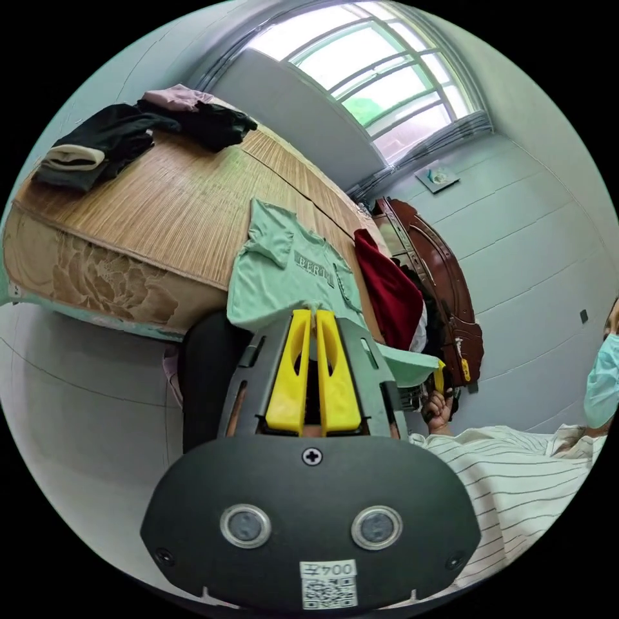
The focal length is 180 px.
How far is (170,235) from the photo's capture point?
316mm

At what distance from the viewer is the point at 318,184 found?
1.313 m

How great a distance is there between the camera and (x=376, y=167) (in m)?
2.220

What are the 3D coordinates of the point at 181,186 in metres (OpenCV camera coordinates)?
(-0.380, -0.379, 0.367)

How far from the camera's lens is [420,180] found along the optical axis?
6.744ft

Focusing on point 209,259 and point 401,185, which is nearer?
point 209,259

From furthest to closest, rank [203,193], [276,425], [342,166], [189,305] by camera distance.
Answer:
[342,166], [203,193], [189,305], [276,425]

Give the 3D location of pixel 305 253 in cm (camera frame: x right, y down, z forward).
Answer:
(-2.4, -24.8, 70.2)

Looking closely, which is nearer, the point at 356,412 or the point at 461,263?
the point at 356,412

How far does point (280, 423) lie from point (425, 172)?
3.500 metres

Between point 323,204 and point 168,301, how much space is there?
1.187 m

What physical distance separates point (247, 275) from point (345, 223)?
1185mm

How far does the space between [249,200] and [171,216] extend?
0.327 meters

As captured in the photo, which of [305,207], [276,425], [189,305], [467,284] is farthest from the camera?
[467,284]

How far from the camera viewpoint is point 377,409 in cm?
6.5

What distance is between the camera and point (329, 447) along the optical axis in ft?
0.160

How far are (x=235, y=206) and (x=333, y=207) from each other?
100.3cm

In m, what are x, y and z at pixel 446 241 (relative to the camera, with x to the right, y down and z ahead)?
(1.624, -0.890, 1.718)

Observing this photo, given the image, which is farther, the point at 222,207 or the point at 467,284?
the point at 467,284

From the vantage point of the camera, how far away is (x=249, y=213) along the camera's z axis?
550 millimetres

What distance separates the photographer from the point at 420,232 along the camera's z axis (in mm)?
1922

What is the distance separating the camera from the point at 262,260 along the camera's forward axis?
1.620ft

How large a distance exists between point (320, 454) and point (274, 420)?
22 millimetres
